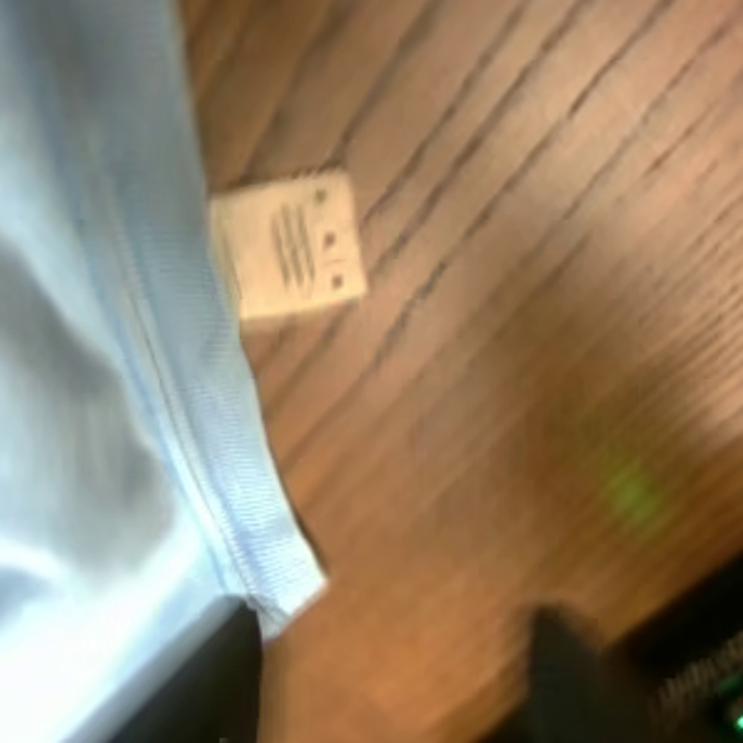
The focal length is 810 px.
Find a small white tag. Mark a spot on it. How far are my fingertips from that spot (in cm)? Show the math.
Where the fingertips would meet: pixel (390, 642), depth ~ 9.5 cm
Small white tag: pixel (287, 248), depth ~ 14.3 cm
Ahead = object depth - fingertip depth = 14.3 - 9.5 = 4.8 cm
Right of the fingertips ~ -1.8 cm
Down from the fingertips ~ -5.2 cm
Distance = sqrt(ahead**2 + right**2 + down**2) = sqrt(4.8**2 + (-1.8)**2 + (-5.2)**2) = 7.3 cm
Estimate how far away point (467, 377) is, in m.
0.169
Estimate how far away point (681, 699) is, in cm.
20.7
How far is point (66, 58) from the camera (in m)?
0.116
